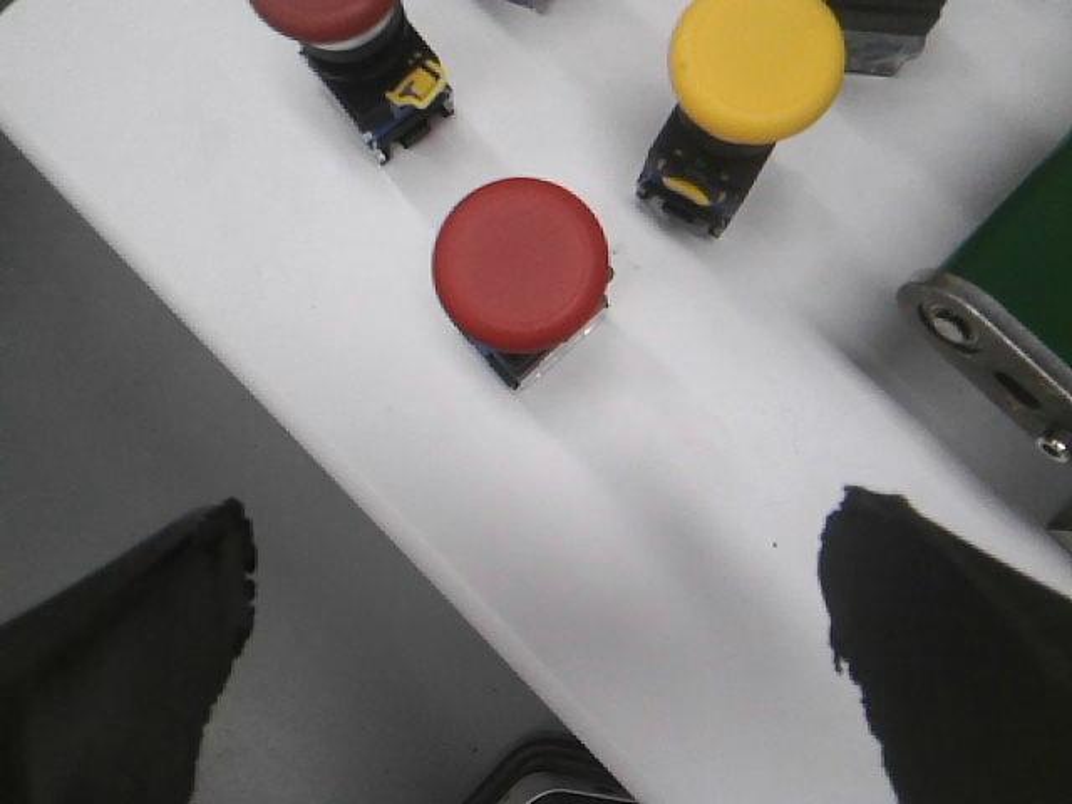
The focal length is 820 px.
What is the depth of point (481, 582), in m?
0.235
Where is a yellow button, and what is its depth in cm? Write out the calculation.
Position in the image: (757, 66)
Edges: (670, 72), (843, 72)
Apparent span = 843 − 670 = 173 px
Real span ≈ 3.7 cm
Depth = focal length × real span ÷ apparent span = 820 × 3.7 ÷ 173 = 17.5 cm
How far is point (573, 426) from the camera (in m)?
0.241
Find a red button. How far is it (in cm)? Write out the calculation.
Position in the image: (523, 252)
Edges: (443, 304), (599, 226)
Apparent span = √((599 − 443)² + (304 − 226)²) = 174 px
Real span ≈ 3.7 cm
Depth = focal length × real span ÷ apparent span = 820 × 3.7 ÷ 174 = 17.4 cm
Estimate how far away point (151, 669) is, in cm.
7.9
